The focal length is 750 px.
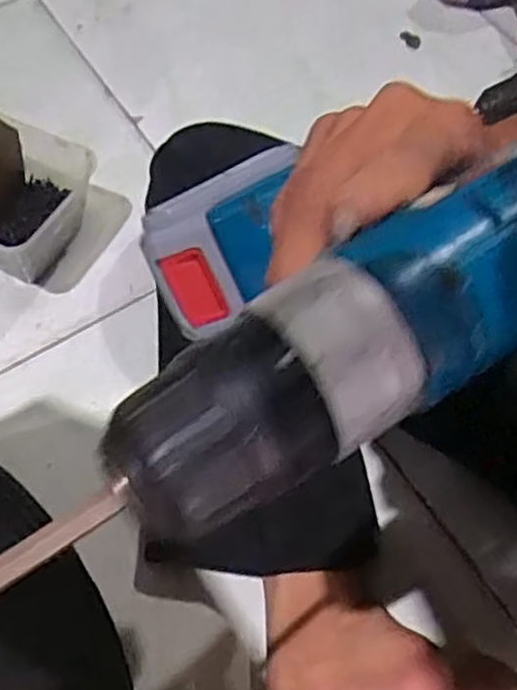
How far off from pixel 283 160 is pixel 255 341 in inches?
7.66

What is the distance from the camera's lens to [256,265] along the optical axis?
341 mm

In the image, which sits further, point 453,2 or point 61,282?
point 453,2

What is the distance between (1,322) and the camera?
627 mm

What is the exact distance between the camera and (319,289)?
0.184 meters

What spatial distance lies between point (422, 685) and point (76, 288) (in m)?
0.409

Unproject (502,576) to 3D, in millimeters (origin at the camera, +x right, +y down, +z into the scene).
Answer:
(178, 169, 559)

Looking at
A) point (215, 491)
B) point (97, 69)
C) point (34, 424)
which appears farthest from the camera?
point (97, 69)

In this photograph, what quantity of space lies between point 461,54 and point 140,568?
59.7 centimetres

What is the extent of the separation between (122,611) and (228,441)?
41.4cm

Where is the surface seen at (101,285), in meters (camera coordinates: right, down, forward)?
(-0.138, -0.052, 0.655)

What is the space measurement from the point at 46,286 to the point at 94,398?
0.377ft

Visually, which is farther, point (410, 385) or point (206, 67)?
point (206, 67)

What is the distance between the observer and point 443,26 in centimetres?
79.0

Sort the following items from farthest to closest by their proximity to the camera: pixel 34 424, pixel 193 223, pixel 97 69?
1. pixel 97 69
2. pixel 34 424
3. pixel 193 223

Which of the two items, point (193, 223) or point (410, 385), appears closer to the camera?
point (410, 385)

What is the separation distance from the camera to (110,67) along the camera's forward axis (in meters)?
0.743

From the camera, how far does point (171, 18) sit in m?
0.819

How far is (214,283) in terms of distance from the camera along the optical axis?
0.342 metres

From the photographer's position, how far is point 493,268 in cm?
18.8

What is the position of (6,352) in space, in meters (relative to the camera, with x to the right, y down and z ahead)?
(-0.209, 0.006, 0.619)

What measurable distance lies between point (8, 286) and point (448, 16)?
1.754 ft

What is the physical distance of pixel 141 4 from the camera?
0.810m
